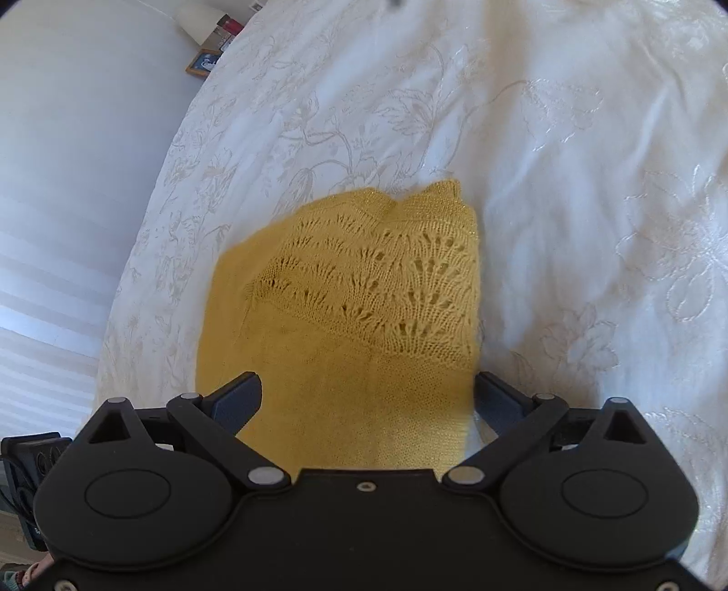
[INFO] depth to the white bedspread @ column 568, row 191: 11.5 centimeters
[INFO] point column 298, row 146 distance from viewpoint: 26.1 centimeters
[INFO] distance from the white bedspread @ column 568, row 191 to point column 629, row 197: 2.7 centimeters
